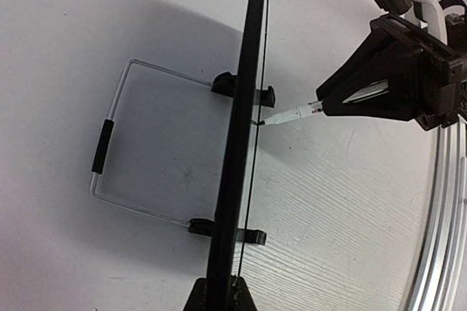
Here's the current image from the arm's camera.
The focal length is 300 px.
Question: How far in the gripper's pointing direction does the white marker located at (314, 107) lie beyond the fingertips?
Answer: 15.1 cm

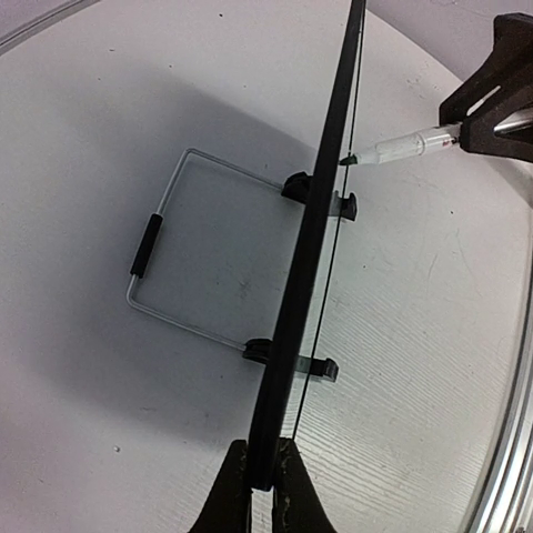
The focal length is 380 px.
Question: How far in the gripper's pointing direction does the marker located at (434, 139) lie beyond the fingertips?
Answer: 8.2 cm

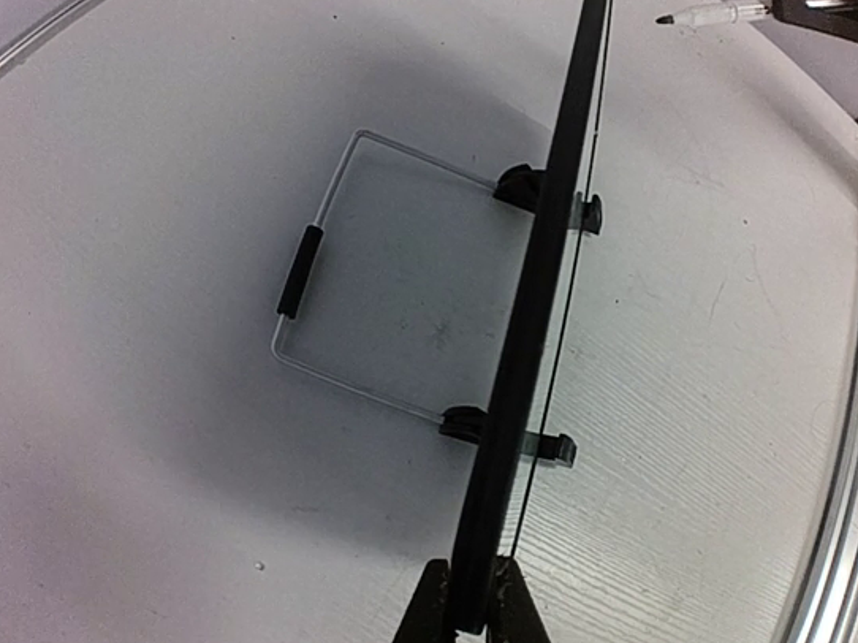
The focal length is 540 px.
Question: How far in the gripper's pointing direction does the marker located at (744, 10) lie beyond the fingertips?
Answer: 14.9 cm

